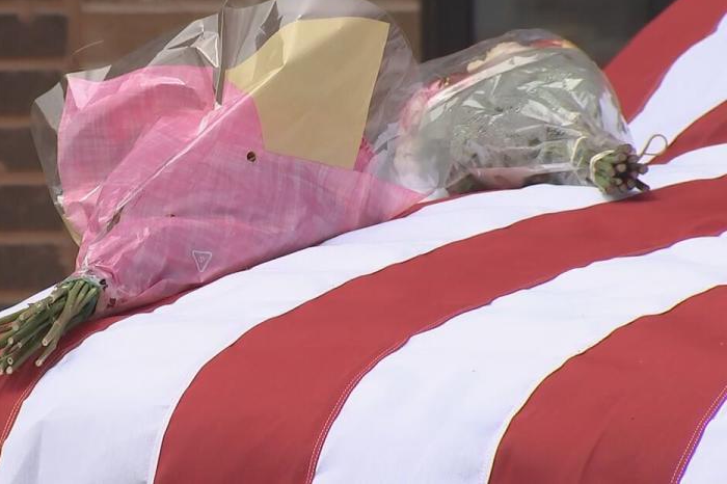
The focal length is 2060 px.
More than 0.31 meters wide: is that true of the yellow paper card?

No.

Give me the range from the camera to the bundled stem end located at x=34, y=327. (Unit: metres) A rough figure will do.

1.5 meters.

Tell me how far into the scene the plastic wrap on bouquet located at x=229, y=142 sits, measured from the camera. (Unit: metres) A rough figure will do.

1.6 meters.

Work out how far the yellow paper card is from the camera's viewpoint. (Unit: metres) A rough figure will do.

1.7 meters.

